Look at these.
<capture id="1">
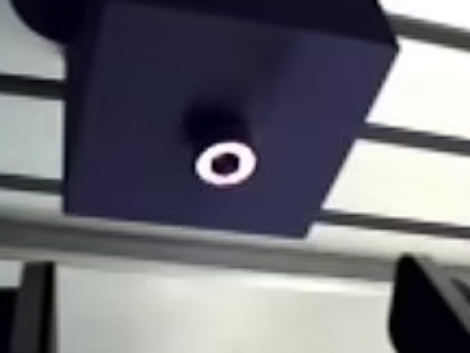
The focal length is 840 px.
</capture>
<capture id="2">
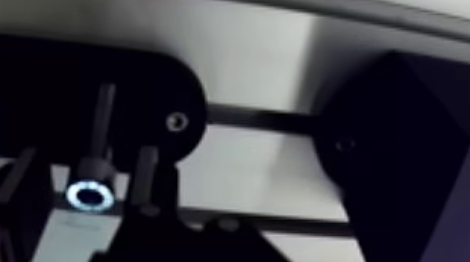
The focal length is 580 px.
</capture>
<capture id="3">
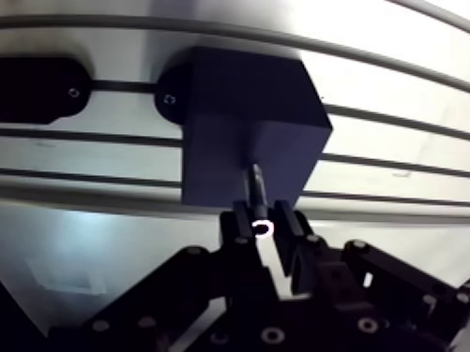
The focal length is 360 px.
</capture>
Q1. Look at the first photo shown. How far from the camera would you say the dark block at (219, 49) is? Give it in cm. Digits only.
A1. 19.7

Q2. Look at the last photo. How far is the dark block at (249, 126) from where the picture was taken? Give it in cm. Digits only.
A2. 18.2

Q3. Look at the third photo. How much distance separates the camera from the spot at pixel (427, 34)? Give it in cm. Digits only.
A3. 21.9

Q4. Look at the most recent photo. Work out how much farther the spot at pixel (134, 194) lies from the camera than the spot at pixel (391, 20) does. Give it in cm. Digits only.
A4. 11.2

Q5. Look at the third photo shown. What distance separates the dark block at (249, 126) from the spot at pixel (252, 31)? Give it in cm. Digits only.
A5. 7.8

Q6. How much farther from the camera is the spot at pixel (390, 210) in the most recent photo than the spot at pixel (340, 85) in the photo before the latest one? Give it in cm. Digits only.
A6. 15.5

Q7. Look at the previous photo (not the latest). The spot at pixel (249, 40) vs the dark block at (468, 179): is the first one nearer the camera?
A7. No.

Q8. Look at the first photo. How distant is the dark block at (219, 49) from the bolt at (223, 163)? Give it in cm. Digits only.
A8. 3.4

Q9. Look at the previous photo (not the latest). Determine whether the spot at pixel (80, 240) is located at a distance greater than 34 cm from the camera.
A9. No.

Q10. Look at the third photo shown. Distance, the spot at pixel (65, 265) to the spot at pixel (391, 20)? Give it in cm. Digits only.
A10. 41.7

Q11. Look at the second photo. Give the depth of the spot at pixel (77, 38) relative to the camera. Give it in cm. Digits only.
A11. 20.4

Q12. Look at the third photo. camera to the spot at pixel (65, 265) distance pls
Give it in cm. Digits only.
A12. 39.0

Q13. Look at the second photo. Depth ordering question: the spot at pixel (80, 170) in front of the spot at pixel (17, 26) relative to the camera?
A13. Yes.

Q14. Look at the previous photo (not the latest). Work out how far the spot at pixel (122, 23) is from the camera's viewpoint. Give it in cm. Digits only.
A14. 20.3

